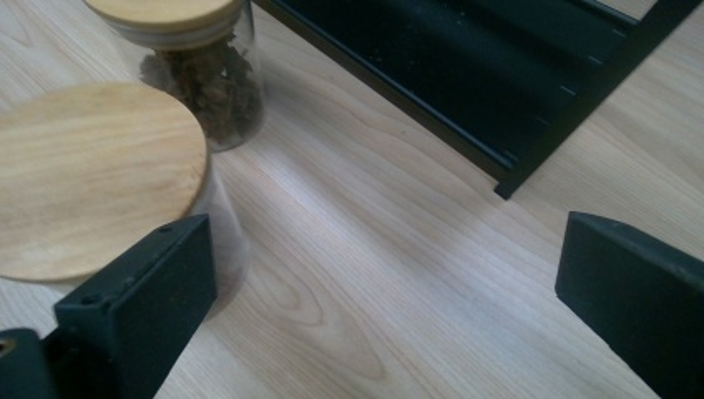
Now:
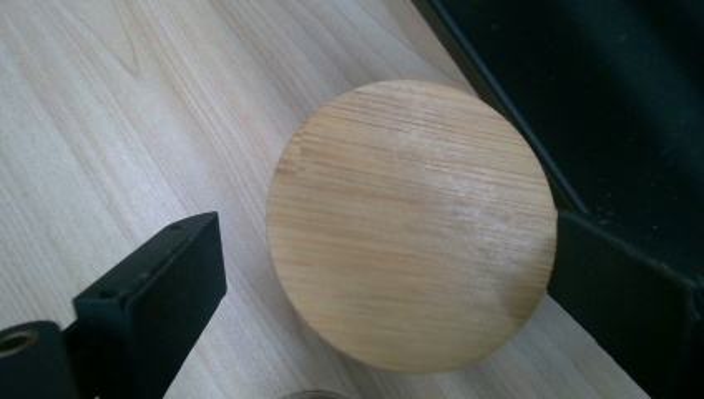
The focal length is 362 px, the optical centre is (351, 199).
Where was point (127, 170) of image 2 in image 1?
[20, 97]
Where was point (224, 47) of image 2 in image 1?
[98, 24]
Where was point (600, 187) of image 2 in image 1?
[369, 47]
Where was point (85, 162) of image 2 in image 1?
out of view
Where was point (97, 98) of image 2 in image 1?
out of view
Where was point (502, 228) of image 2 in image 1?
out of view
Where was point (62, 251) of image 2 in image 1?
out of view
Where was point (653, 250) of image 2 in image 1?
on the gripper
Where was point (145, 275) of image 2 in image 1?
on the gripper
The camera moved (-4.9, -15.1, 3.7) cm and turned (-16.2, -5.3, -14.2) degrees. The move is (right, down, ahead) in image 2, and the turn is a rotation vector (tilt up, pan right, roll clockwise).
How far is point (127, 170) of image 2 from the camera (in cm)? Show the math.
In image 1: (20, 97)
Lens distortion: small
Corrected for the turn = (20, 97) rotated by (16.2, 5.3, 14.2) degrees = (80, -98)
Shift in y = -98 - 170 = -268 px
Pixels from centre = -98 - 199 = -297 px
Depth = (focal length * move down - pixels from centre * move ahead) / shift = (362 * (-15.1) - (-297) * 3.7) / (-268) = (-5466.2 - (-1098.9)) / (-268) = -4367.3 / (-268) = 16.3 cm
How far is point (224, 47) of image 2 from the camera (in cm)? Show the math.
In image 1: (98, 24)
Lens distortion: small
Corrected for the turn = (98, 24) rotated by (16.2, 5.3, 14.2) degrees = (165, -178)
Shift in y = -178 - 47 = -225 px
Pixels from centre = -178 - 199 = -377 px
Depth = (focal length * move down - pixels from centre * move ahead) / shift = (362 * (-15.1) - (-377) * 3.7) / (-225) = (-5466.2 - (-1394.9)) / (-225) = -4071.3 / (-225) = 18.1 cm
